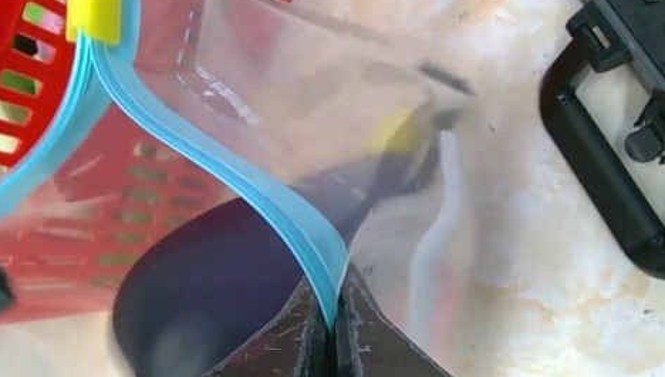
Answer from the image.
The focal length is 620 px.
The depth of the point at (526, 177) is 376 millimeters.
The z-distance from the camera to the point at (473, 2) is 416 millimeters.
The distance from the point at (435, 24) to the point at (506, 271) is 176 millimeters.
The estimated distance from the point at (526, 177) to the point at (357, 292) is 281 millimeters.
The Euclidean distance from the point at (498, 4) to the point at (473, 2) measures 17 millimeters.
